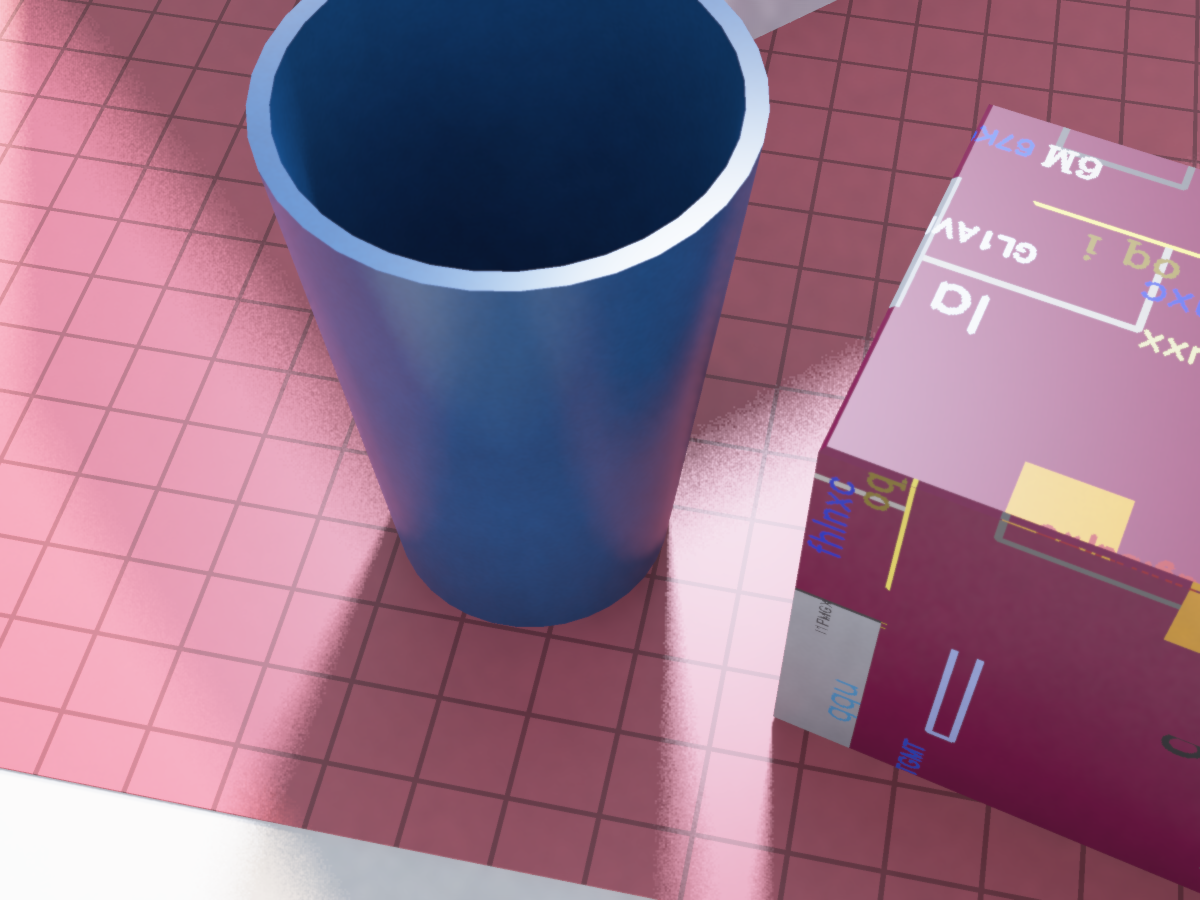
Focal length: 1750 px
Measure the straight-line distance from the cup at [516, 172] to pixel [1156, 725]. I need it in centimeters. No need to be exact. Leave out the unit.

13

the depth at the cup at [516, 172] (centimeters)? No need to be exact. Leave out the unit.

28

So is pixel [309, 61] further from the camera than 40 cm, would you say?

Nope.

What's the camera's distance to pixel [1156, 725] (centimeters)? No need to be exact. Leave out the unit.

24

Determine whether pixel [984, 265] is positioned at a distance of less than 10 cm from the camera.

Nope.

distance camera pixel [400, 11]
I need it in centimeters. No need to be exact. Leave out the unit.

25

Does pixel [42, 420] or pixel [464, 9] sit farther from the camera?

pixel [42, 420]

